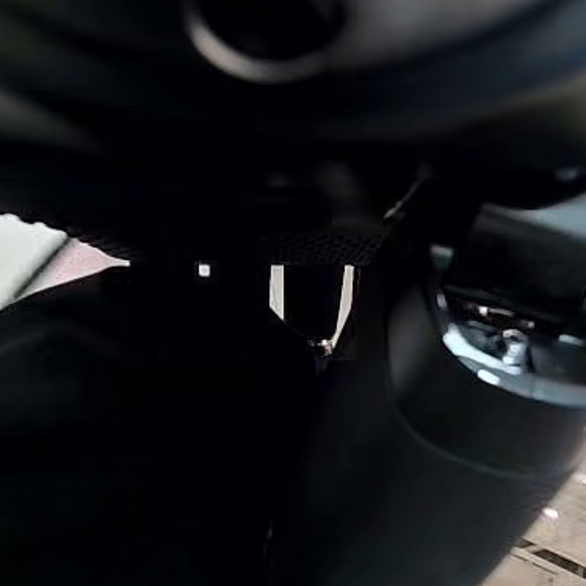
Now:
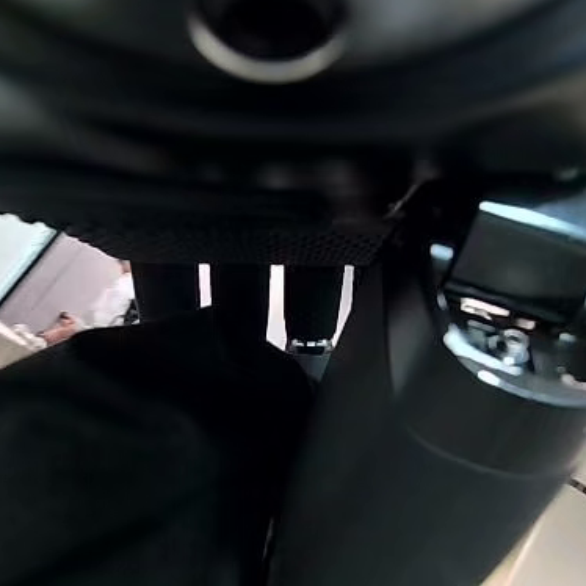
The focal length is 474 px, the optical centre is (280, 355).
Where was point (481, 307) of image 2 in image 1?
moved
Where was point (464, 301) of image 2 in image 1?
moved
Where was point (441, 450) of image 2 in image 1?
on the gripper
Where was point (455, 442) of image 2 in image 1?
on the gripper
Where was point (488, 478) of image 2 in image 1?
on the gripper
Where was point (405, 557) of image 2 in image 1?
on the gripper
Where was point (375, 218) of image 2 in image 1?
on the gripper
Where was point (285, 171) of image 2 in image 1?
on the gripper
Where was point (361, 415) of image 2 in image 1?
on the gripper
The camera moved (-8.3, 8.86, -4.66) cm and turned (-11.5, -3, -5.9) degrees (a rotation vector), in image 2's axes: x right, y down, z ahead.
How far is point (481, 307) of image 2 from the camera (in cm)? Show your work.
Same point in image 1: it moved, so can't triangulate
Estimated depth ≈ 6.5 cm
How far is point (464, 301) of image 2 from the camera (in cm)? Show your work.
Same point in image 1: it moved, so can't triangulate
Estimated depth ≈ 6.5 cm
